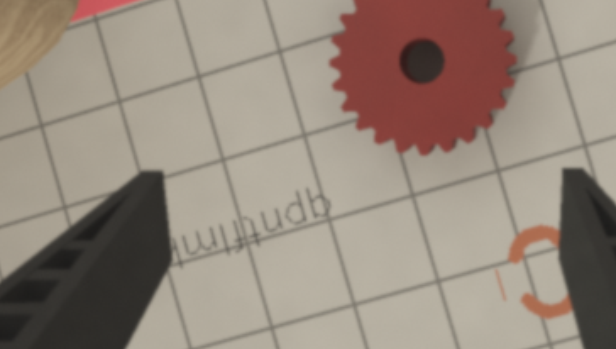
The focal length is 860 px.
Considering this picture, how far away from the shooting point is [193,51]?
0.791 feet

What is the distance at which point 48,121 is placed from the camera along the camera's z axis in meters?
0.253

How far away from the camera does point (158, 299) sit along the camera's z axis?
0.822 ft

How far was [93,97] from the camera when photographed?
0.818 ft

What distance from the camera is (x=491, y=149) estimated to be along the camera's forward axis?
22.4 centimetres

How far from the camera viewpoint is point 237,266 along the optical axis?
9.61 inches

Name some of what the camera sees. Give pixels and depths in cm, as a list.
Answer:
- gear [390,48]: 21.2 cm

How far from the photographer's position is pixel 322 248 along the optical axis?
238 mm

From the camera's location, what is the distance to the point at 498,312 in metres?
0.228
